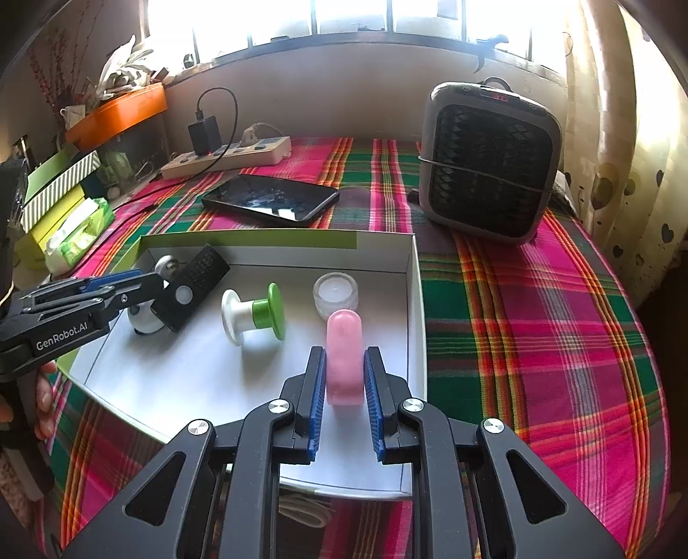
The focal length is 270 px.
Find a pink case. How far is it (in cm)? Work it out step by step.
Pixel: (345, 330)
Edges: (343, 309), (345, 405)
Size in pixels = √((345 - 343)² + (405 - 309)²) = 96 px
Physical size ≈ 4.8 cm
Distance = focal length · physical size / size in pixels = 270 · 4.8 / 96 = 13.5 cm
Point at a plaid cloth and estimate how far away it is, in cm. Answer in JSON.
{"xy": [536, 338], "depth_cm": 14.4}
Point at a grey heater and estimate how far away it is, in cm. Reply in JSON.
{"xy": [490, 144], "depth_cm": 15.2}
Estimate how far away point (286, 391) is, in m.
0.089
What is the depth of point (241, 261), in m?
0.197
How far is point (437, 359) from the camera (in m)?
0.143
